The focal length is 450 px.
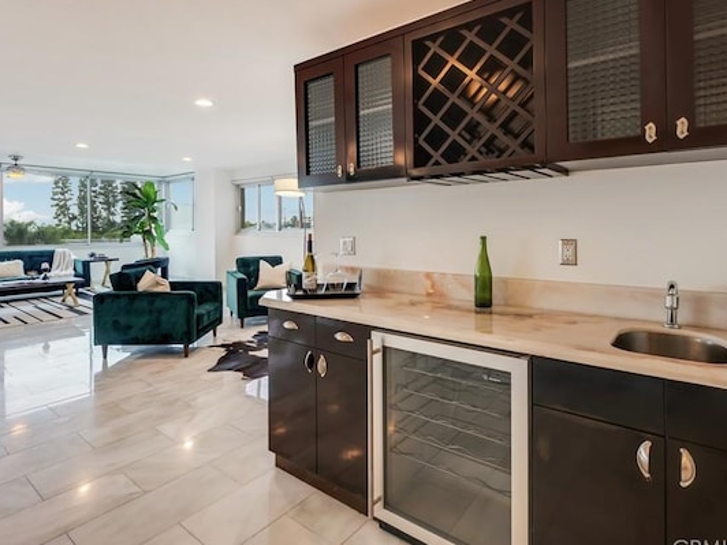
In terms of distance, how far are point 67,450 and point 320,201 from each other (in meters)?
2.11

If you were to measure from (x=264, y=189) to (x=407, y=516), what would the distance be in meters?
6.96

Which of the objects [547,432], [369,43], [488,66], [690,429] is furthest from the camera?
[369,43]

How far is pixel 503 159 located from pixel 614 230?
57 centimetres

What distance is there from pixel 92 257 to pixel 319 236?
767cm

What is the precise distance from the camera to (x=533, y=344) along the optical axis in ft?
4.84

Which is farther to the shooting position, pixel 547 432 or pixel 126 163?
pixel 126 163

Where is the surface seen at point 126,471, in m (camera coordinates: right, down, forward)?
(-1.26, 1.06, 2.43)

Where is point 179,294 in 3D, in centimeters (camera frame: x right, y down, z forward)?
(-181, 21, 447)

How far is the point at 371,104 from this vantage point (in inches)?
87.7

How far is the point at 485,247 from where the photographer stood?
212cm

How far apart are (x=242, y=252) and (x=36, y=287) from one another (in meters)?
3.14

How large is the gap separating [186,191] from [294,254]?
393cm

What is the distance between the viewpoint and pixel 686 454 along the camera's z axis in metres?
1.22

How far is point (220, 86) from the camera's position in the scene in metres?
3.64

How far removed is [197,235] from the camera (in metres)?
8.82

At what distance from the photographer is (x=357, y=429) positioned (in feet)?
6.59

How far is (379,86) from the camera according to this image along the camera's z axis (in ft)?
7.18

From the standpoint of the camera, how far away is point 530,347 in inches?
58.1

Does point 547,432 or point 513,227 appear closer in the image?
point 547,432

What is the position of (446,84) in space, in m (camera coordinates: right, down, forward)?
(0.37, -0.83, 1.96)

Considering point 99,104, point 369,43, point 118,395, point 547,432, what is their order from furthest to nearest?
point 99,104 > point 118,395 > point 369,43 > point 547,432

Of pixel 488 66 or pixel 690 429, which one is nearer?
pixel 690 429
